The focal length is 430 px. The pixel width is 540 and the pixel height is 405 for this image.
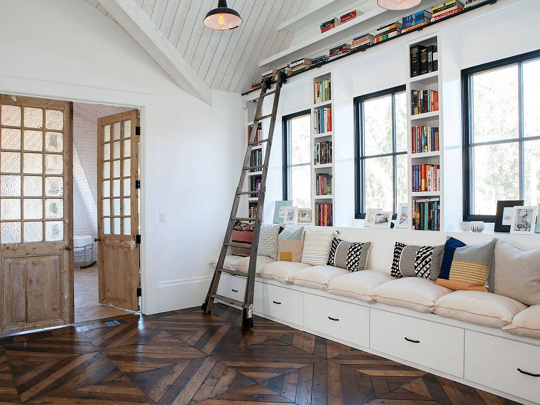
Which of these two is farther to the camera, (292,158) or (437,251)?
(292,158)

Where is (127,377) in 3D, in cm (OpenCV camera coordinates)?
(-101, 124, 301)

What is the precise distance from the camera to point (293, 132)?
18.4 feet

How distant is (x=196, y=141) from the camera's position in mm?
5217

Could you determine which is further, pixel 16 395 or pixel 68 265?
pixel 68 265

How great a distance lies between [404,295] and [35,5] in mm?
4317

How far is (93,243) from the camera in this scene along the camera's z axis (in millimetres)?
8774

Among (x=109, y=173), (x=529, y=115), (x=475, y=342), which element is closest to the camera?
(x=475, y=342)

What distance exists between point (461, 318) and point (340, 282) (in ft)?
3.49

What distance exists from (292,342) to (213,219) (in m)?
2.13

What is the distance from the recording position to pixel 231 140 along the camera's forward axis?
5.57 meters

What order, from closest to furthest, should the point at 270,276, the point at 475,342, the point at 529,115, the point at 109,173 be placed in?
1. the point at 475,342
2. the point at 529,115
3. the point at 270,276
4. the point at 109,173

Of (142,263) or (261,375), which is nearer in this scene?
(261,375)

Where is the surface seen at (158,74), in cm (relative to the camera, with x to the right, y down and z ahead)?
(-129, -147, 489)

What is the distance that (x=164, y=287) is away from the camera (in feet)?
16.1

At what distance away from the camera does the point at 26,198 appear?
420cm

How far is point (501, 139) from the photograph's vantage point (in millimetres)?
3594

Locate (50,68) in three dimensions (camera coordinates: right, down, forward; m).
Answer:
(-2.18, -1.33, 4.20)

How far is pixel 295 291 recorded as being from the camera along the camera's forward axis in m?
4.11

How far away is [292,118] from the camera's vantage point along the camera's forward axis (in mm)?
5564

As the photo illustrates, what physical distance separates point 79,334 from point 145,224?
1.31 m

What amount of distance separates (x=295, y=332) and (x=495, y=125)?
2.54 metres

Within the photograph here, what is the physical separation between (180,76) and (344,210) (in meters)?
2.41
